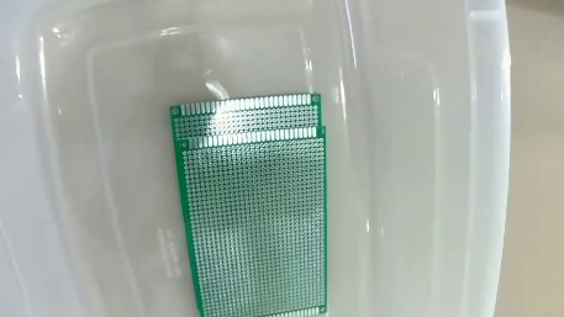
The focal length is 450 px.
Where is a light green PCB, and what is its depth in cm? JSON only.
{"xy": [249, 153], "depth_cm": 24.1}
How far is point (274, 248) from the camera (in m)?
0.265
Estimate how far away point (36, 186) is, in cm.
21.7
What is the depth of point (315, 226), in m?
0.267
